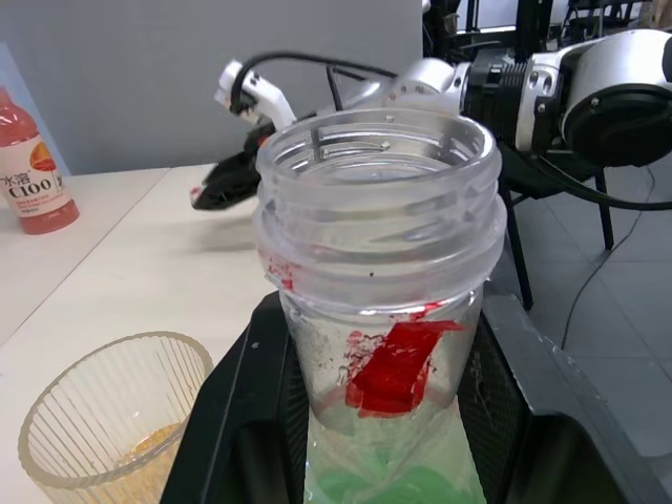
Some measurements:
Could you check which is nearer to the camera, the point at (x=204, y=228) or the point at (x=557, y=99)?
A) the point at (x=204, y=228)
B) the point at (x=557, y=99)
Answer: B)
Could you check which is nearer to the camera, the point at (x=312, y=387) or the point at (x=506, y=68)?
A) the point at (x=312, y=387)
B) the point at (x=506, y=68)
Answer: A)
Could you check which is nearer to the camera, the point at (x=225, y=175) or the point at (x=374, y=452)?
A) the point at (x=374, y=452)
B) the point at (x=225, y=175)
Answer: A)
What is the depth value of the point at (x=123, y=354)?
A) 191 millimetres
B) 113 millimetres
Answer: A)
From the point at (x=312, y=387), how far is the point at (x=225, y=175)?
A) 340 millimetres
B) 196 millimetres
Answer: A)
